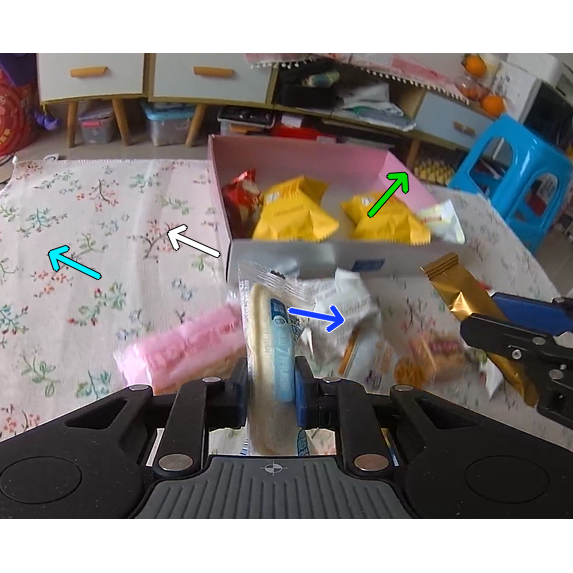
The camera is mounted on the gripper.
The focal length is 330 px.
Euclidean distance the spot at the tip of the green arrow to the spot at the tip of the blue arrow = 10.9 inches
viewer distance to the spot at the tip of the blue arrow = 8.9 inches
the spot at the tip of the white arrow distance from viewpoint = 11.8 inches
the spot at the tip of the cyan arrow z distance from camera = 9.8 inches
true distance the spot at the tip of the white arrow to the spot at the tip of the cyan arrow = 4.7 inches
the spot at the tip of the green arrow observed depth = 16.1 inches
